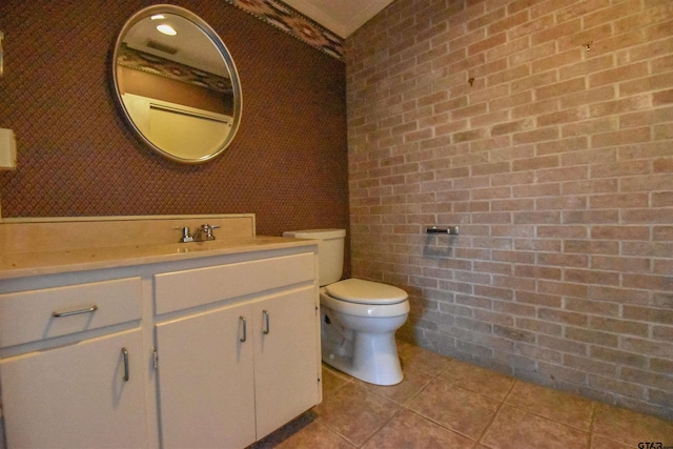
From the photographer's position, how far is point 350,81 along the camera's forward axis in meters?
2.30

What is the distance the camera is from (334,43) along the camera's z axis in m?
2.25

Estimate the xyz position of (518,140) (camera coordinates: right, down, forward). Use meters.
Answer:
(0.96, -0.44, 1.53)

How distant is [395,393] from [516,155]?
139cm

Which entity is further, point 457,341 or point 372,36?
point 372,36

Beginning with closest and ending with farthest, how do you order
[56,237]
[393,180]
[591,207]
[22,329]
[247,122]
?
1. [22,329]
2. [56,237]
3. [591,207]
4. [247,122]
5. [393,180]

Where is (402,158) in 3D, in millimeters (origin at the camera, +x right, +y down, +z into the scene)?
(453, -456, 2000)

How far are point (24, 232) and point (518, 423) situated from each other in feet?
6.87

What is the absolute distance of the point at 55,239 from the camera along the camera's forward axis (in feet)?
3.65

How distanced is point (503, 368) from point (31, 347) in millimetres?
1984

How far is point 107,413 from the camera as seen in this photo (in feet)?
2.59

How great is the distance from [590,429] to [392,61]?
88.1 inches

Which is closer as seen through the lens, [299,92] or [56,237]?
[56,237]

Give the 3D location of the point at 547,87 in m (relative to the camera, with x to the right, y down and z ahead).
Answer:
(1.04, -0.68, 1.44)

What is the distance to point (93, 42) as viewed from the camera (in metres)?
1.23

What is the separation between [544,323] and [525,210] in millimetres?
588

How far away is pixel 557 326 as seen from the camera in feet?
4.79

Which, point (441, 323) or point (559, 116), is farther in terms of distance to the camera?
point (441, 323)

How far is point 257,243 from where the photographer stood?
123 cm

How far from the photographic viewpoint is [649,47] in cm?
121

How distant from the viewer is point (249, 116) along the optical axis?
5.69ft

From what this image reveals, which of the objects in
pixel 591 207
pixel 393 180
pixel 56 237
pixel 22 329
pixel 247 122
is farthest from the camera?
pixel 393 180

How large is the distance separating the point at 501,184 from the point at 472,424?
1.17 metres
